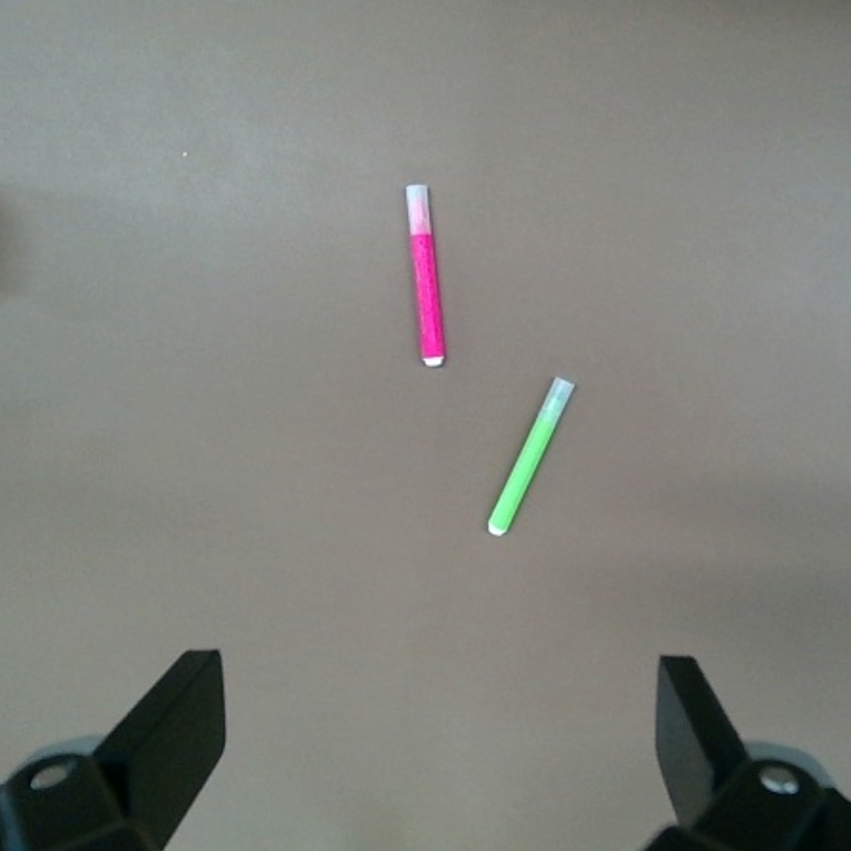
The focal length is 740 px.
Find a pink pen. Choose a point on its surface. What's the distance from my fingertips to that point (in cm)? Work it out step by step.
Where the fingertips would meet: pixel (448, 674), depth ≈ 16.4 cm
Pink pen: pixel (418, 193), depth ≈ 53.7 cm
Forward = object depth - fingertip depth = 53.7 - 16.4 = 37.3 cm
Right of the fingertips ≈ -4.6 cm
Down from the fingertips ≈ -21.4 cm
Distance = √(forward² + right² + down²) = √(37.3² + (-4.6)² + (-21.4)²) = 43.2 cm
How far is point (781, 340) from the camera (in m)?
0.558
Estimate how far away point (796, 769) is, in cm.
10.7
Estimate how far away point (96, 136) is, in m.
0.540
